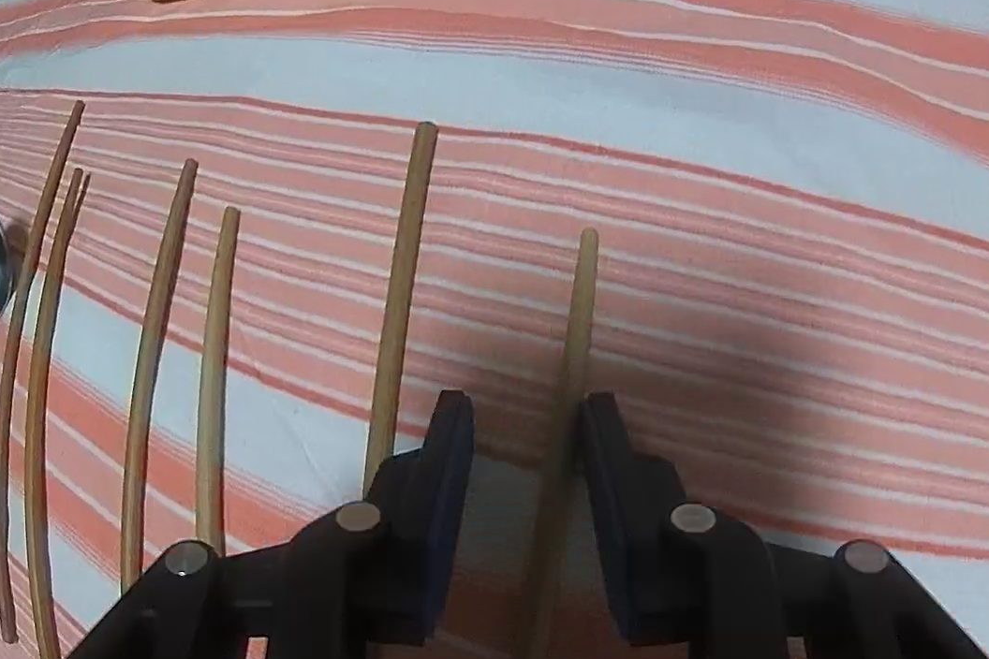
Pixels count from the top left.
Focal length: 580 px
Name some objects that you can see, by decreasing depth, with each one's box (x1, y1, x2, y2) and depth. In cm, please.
- wooden chopstick: [120, 158, 198, 593], 15.0 cm
- wooden chopstick: [362, 122, 438, 494], 14.5 cm

